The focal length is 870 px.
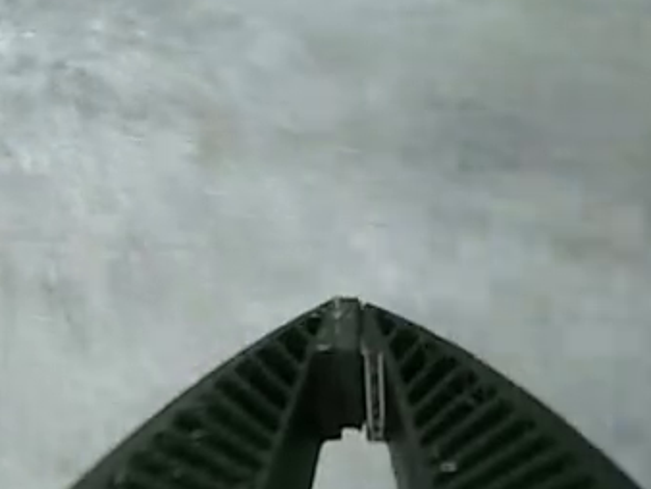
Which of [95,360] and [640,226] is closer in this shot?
[640,226]

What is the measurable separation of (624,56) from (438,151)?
3.6 cm

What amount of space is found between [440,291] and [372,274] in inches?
0.52

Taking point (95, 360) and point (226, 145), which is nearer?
point (226, 145)

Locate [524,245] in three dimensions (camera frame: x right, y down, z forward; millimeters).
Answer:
(37, 0, 159)

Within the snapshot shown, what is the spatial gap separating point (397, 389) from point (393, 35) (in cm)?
6.8

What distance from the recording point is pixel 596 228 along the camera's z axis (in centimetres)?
15.7

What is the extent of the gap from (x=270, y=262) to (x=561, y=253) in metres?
0.054

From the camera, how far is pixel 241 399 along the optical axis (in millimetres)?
107

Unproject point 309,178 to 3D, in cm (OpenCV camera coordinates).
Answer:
(-0.3, -1.2, 16.0)

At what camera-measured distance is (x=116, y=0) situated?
0.152 m

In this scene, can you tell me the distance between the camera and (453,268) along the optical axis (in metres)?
0.163

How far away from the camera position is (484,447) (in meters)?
0.095

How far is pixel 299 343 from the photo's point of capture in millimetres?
117

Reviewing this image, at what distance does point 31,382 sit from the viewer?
184mm

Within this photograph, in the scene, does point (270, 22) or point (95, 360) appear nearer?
point (270, 22)

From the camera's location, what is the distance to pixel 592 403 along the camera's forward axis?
0.557ft

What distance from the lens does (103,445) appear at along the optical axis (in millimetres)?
188

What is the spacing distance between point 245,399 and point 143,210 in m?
0.070

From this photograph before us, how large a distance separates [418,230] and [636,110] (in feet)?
0.145

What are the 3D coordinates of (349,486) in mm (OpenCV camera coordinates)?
(5, 49, 184)
